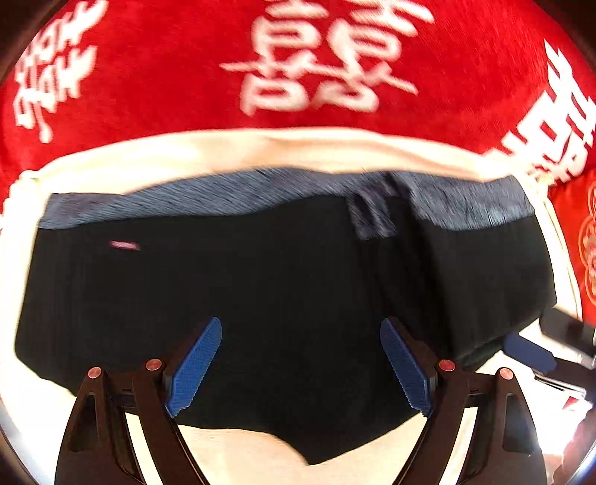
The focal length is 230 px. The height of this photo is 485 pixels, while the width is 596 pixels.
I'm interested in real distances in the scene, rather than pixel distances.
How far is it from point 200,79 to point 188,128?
0.139 ft

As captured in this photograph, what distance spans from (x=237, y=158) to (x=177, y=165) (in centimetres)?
5.2

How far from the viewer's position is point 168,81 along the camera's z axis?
0.116 m

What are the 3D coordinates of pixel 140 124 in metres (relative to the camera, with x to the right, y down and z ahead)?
(-0.137, -0.113, 0.138)

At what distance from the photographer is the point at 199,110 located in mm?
139

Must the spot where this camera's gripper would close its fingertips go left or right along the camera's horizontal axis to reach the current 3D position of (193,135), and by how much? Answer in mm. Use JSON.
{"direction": "left", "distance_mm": 82}

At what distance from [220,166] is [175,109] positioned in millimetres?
67

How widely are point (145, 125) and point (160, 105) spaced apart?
0.024 metres

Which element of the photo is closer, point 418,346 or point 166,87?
point 418,346

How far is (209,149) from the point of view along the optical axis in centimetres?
15.3

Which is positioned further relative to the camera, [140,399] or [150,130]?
[150,130]

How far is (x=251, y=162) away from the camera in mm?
159

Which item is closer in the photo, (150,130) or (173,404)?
(173,404)

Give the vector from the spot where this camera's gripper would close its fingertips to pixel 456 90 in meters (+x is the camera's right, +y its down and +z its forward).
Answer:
(0.140, -0.177, -0.008)

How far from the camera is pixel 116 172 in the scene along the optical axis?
0.145 meters

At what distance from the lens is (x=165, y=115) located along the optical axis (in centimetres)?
13.8

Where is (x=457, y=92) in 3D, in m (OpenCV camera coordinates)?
(0.141, -0.142, 0.124)

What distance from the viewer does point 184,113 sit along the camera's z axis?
13.9 centimetres

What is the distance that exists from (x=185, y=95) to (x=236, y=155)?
70 mm

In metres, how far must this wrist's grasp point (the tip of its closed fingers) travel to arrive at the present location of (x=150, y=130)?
0.190

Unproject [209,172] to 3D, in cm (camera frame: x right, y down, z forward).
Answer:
(-6.9, -6.4, 16.0)

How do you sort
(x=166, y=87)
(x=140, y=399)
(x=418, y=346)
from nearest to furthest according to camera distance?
(x=140, y=399)
(x=418, y=346)
(x=166, y=87)

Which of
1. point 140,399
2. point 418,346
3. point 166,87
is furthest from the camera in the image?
point 166,87

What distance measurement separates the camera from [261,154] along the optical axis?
0.513ft

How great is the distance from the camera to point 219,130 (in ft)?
0.493
